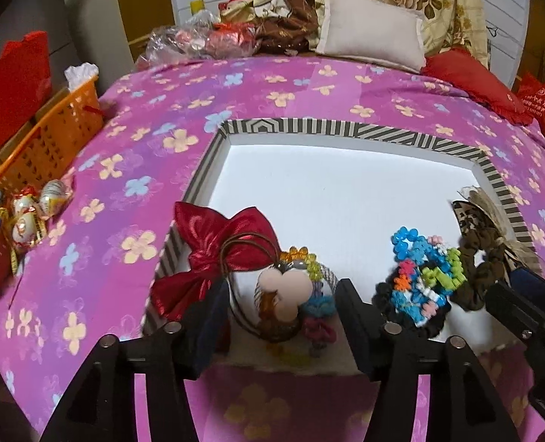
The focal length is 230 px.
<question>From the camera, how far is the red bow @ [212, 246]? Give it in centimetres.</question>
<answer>15.9 centimetres.</answer>
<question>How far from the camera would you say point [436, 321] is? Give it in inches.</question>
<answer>4.8 inches.</answer>
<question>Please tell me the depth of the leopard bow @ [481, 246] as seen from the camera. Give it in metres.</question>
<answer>0.142 metres.</answer>
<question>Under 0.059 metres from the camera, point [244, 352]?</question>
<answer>No.</answer>
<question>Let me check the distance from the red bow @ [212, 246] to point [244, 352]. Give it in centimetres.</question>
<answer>7.6 centimetres.</answer>
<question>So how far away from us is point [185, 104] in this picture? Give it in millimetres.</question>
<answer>368 millimetres.</answer>
